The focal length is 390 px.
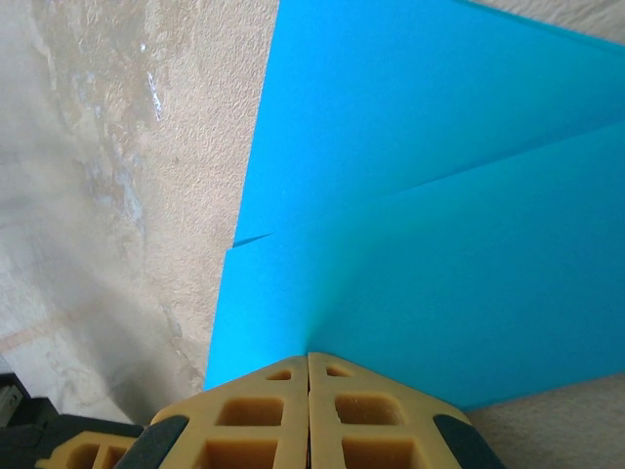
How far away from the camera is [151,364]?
0.541 ft

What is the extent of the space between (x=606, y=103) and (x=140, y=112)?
0.354 feet

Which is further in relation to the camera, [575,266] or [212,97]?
[212,97]

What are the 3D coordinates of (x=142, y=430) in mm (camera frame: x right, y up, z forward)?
(-76, -90, 172)

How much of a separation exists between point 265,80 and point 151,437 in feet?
0.213

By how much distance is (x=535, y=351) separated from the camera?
0.058 metres

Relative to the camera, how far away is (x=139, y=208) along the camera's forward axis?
0.422 feet

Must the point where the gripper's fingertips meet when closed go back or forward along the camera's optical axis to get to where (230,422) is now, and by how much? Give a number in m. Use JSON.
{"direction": "back", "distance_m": 0.024}

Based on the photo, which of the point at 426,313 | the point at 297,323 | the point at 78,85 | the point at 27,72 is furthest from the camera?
the point at 27,72

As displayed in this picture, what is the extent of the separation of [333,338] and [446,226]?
0.036 m

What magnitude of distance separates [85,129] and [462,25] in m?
0.133

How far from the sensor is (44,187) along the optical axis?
7.40 inches

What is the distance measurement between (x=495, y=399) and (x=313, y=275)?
0.040 meters

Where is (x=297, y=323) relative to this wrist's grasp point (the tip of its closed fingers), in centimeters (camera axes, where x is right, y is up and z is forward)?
(-0.4, 1.3, -0.4)

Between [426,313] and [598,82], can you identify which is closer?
[598,82]

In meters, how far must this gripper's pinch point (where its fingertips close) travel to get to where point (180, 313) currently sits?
0.060

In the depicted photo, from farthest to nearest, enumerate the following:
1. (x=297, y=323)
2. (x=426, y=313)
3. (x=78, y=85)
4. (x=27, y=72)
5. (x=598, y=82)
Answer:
(x=27, y=72) > (x=78, y=85) > (x=297, y=323) > (x=426, y=313) > (x=598, y=82)

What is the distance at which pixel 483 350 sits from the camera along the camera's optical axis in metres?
0.064

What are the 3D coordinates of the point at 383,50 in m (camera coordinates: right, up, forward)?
(0.012, 0.029, 0.061)

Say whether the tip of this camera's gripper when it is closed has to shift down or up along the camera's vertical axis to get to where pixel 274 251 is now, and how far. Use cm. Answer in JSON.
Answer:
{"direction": "up", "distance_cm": 2.9}

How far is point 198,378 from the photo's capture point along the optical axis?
13.8 cm

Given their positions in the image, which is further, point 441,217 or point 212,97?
point 212,97

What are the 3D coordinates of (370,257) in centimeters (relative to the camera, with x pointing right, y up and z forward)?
(1.1, -0.5, 7.3)

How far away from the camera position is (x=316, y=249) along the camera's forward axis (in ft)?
0.265

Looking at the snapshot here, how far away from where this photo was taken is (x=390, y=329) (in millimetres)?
74

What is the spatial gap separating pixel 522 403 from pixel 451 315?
0.017 meters

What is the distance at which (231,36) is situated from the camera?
0.079 m
